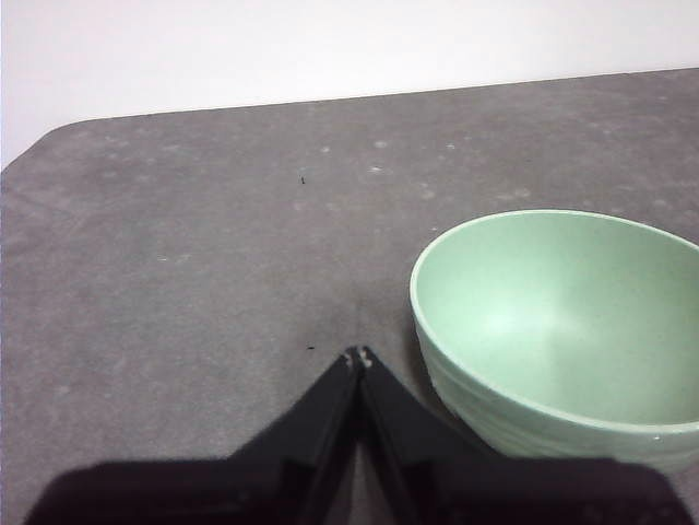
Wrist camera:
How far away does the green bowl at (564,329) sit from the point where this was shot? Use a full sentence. The camera sees the green bowl at (564,329) at a depth of 291 millimeters.
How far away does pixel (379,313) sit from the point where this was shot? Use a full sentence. The camera sees pixel (379,313) at a depth of 335 millimeters.
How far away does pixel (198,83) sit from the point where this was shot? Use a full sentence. The camera sees pixel (198,83) at a depth of 729 millimeters.
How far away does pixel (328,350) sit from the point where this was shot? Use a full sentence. The camera sees pixel (328,350) at a depth of 309 millimeters.
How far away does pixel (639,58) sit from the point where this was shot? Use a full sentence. The camera sees pixel (639,58) at a depth of 784 millimeters.
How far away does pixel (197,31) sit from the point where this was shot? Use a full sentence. The camera sees pixel (197,31) at a depth of 690 millimeters.
